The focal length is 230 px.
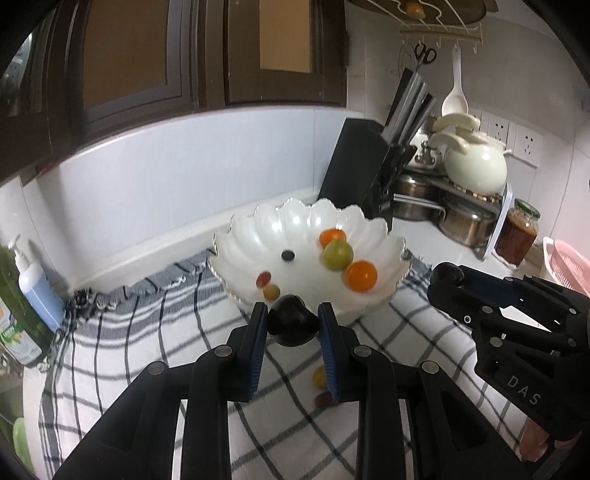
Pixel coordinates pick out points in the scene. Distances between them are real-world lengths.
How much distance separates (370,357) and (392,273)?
0.250m

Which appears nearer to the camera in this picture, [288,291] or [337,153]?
[288,291]

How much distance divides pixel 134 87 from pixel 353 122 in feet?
1.498

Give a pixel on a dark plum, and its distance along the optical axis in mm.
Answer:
(292, 325), 115 mm

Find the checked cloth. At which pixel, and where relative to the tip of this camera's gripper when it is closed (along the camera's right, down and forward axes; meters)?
[122, 373], offset (-0.221, 0.124, 0.069)

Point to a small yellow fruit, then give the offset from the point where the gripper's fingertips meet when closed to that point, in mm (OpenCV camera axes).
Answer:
(318, 376), offset (27, 94, 76)

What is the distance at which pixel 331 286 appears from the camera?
329 mm

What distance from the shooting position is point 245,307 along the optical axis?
0.234 metres

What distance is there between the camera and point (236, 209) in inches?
17.12

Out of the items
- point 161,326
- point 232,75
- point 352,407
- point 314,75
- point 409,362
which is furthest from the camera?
point 314,75

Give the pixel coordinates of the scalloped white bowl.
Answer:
(371,303)

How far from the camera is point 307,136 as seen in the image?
0.452 m

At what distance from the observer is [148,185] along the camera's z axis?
30.6 cm

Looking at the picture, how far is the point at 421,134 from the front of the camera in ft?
1.335

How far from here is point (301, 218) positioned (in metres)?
0.429

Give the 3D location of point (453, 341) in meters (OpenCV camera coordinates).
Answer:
(0.223, 0.124, 0.237)

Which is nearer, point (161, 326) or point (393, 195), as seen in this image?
point (161, 326)

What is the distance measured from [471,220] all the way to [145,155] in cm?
64.1

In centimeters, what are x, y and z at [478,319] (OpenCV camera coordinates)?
(9.9, 3.7, 8.6)

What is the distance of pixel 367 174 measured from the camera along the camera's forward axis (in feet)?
1.222

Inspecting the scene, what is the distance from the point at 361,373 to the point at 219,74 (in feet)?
1.626
